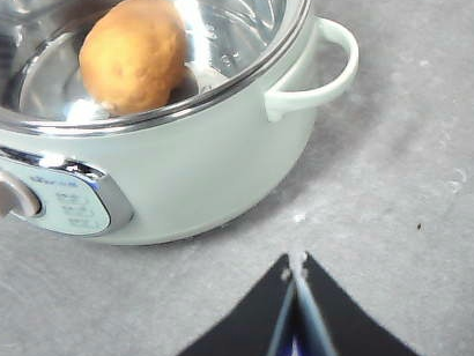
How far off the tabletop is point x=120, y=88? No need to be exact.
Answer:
89 mm
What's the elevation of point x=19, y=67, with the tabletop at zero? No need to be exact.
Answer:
61 mm
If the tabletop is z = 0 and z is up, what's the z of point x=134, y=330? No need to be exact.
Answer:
0 mm
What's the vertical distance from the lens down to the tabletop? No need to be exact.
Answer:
331 mm
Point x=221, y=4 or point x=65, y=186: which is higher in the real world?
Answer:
Point x=65, y=186
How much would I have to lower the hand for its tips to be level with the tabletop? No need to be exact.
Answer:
207 mm
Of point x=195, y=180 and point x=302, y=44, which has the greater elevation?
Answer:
Point x=302, y=44
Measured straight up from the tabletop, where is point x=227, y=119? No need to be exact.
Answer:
118 mm
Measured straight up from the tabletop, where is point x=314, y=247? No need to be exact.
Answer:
0 mm
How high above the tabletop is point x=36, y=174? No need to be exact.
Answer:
108 mm
